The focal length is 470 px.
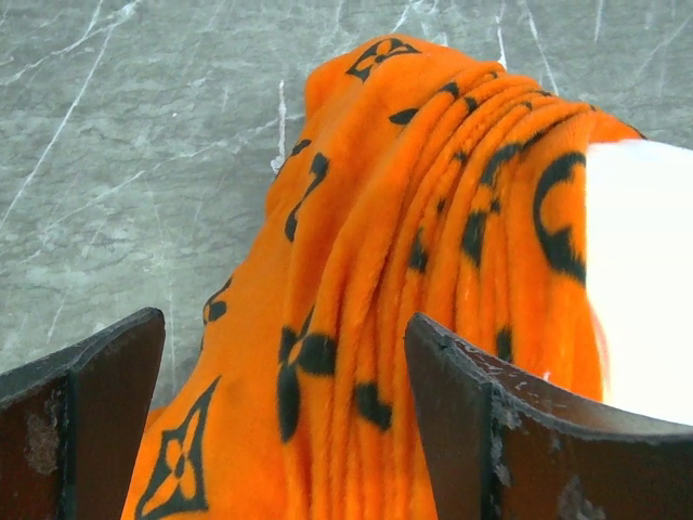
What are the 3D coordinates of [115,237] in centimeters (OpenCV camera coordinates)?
(-19.2, -1.8, 37.1)

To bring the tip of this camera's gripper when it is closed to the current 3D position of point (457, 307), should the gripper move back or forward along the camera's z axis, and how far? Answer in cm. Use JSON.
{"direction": "forward", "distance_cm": 3.5}

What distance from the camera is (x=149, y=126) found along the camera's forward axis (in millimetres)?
401

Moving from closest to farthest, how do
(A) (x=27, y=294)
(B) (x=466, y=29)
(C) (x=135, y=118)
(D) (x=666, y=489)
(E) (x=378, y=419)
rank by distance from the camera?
(D) (x=666, y=489)
(E) (x=378, y=419)
(A) (x=27, y=294)
(C) (x=135, y=118)
(B) (x=466, y=29)

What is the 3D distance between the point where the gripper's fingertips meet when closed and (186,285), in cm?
24.9

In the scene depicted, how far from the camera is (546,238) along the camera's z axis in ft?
0.578

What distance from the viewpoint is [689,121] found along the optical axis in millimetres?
499

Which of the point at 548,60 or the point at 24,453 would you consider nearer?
the point at 24,453

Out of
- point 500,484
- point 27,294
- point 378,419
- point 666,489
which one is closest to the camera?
point 666,489

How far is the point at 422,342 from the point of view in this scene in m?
0.129

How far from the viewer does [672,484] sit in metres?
0.049

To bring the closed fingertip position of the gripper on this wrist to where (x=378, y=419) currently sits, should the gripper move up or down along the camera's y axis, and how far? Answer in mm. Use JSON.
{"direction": "down", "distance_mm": 42}

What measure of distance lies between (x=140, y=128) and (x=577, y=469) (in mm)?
424

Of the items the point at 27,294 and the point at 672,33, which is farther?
the point at 672,33

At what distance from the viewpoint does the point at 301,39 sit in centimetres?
45.0

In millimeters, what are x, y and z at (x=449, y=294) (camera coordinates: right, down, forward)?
(39, 13, 185)

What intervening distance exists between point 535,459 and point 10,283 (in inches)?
15.95

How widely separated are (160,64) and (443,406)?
42.3cm

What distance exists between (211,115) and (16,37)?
0.197m

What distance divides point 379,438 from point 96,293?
28.2 cm

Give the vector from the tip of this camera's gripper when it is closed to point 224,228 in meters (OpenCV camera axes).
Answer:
(-0.083, -0.045, 0.241)

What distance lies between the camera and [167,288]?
0.368 metres

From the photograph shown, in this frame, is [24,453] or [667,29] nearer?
[24,453]

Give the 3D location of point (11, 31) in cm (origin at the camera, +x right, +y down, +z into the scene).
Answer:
(-31.0, -21.1, 40.2)

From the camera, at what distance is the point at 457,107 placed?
0.689 feet

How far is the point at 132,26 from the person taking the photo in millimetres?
423
